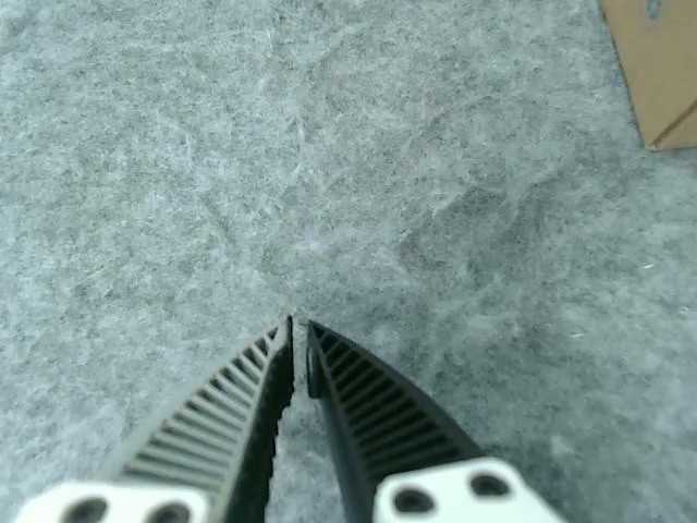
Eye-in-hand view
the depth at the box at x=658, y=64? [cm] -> 15.5
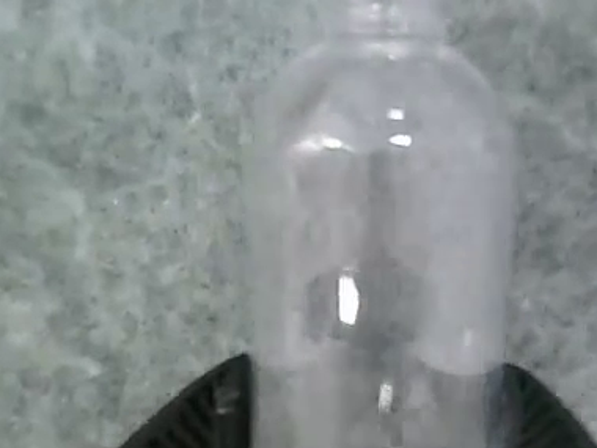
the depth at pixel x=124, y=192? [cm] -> 13.4
